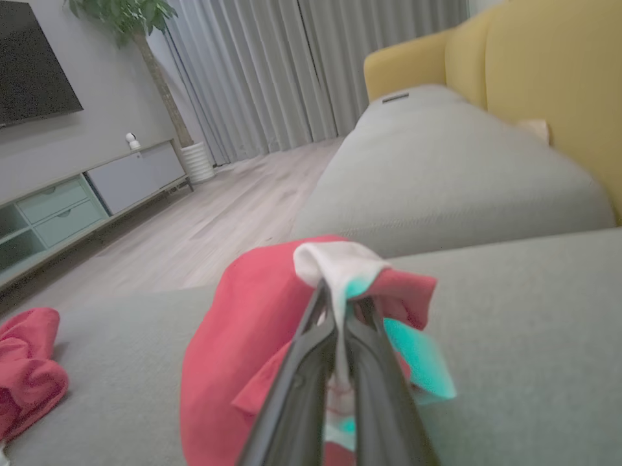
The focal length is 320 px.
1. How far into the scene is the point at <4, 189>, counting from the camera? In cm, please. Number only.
205.3
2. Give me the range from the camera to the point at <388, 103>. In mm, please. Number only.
1755
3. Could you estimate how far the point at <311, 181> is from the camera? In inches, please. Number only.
88.2
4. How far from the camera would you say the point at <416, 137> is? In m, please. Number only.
0.856
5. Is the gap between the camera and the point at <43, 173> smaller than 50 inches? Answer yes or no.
no
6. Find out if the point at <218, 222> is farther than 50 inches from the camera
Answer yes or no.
yes
